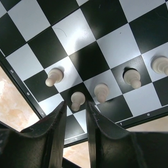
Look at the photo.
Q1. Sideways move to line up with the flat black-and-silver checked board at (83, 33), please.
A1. Right 7 mm

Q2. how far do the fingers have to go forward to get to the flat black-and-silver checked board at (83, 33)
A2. 39 mm

